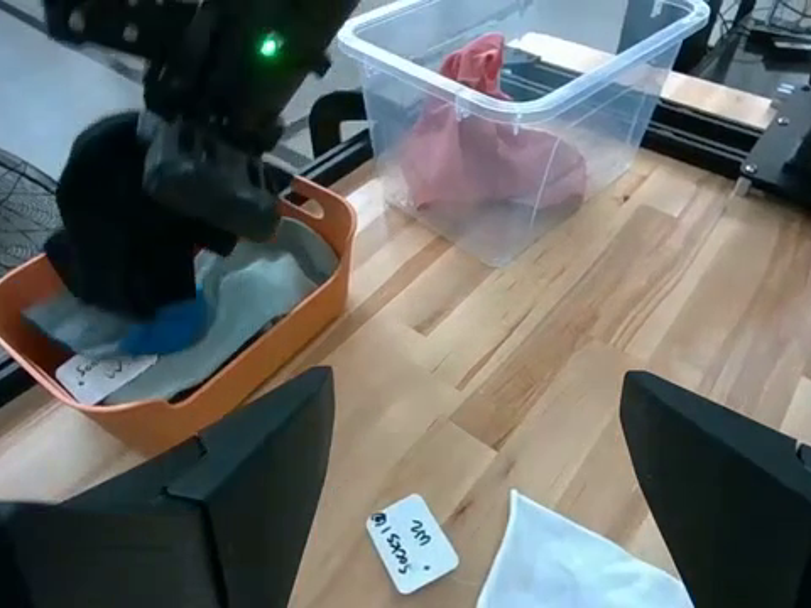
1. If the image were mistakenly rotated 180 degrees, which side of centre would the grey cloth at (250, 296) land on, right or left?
Right
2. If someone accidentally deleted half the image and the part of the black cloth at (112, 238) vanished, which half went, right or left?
Left
